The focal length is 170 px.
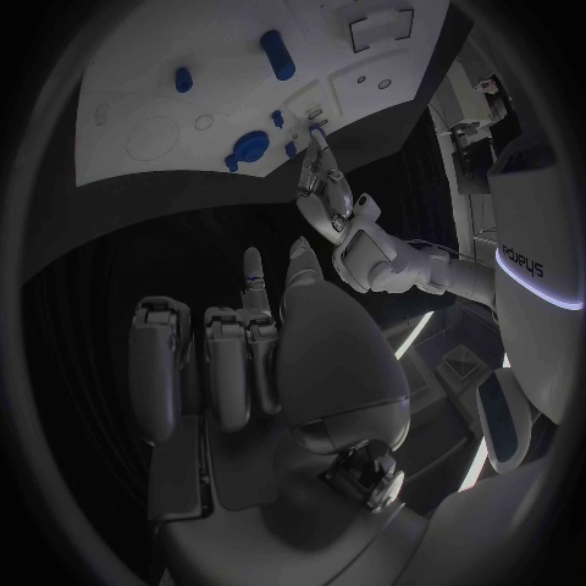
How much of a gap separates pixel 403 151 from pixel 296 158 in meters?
1.368

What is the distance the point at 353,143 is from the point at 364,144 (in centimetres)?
6.2

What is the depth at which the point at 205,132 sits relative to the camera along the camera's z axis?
0.154 metres

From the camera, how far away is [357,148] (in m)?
0.411

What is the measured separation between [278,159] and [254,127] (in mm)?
144

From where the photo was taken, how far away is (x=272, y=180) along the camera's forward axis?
43.9 centimetres

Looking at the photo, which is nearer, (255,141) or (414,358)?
(255,141)

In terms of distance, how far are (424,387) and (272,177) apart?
2648 mm

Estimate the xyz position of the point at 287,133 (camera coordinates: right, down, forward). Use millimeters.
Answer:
(-3, -228, 241)

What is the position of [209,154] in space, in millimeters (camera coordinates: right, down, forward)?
(-122, -169, 198)

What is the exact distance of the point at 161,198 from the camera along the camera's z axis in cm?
22.5

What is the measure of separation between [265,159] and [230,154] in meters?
0.097

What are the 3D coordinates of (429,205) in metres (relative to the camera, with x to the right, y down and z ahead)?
(1.161, -0.579, 0.996)

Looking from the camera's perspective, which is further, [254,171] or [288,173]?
[288,173]

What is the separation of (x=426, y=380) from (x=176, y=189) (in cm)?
275.9

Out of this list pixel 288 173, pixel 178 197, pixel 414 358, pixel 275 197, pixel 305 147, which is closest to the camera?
pixel 178 197

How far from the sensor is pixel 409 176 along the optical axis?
3.455 ft

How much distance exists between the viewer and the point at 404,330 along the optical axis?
6.370 feet

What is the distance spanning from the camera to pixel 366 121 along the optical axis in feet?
0.869

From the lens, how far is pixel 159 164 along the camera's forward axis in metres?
0.150

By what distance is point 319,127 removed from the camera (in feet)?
0.743

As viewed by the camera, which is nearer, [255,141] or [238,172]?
[255,141]

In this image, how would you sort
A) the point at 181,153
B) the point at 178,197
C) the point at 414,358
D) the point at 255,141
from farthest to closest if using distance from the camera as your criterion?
the point at 414,358, the point at 178,197, the point at 255,141, the point at 181,153
